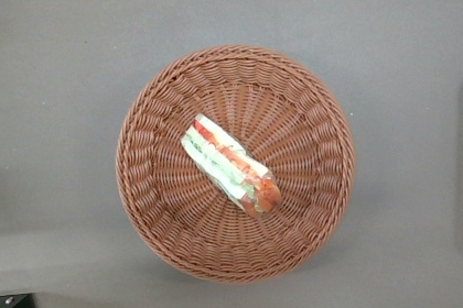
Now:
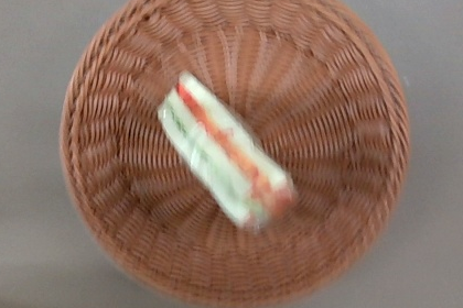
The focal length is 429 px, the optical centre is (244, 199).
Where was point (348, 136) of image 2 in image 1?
[314, 153]
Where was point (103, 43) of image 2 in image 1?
[146, 95]
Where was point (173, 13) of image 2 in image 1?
[191, 76]
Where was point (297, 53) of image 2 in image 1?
[274, 98]
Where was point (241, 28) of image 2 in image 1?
[236, 84]
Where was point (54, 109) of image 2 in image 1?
[107, 144]
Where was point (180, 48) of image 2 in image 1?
[195, 99]
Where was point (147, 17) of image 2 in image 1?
[174, 78]
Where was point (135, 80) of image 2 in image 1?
[164, 121]
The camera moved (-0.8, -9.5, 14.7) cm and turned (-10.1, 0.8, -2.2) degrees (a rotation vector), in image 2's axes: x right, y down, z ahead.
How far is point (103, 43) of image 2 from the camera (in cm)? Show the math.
Match in image 1: (146, 95)
Lens distortion: small
With the camera's turn undone = (146, 95) rotated by (10.1, -0.8, 2.2) degrees = (139, 6)
Parallax in y = 6 - 43 = -37 px
Pixels from centre = 6 - 199 = -193 px
Depth = (focal length * move down - pixels from centre * move ahead) / parallax = (429 * (-9.5) - (-193) * 14.7) / (-37) = (-4075.5 - (-2837.1)) / (-37) = -1238.4 / (-37) = 33.5 cm
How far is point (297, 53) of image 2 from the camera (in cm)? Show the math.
Match in image 1: (274, 98)
Lens distortion: small
With the camera's turn undone = (274, 98) rotated by (10.1, -0.8, 2.2) degrees = (275, 15)
Parallax in y = 15 - 53 = -38 px
Pixels from centre = 15 - 199 = -184 px
Depth = (focal length * move down - pixels from centre * move ahead) / parallax = (429 * (-9.5) - (-184) * 14.7) / (-38) = (-4075.5 - (-2704.8)) / (-38) = -1370.7 / (-38) = 36.1 cm
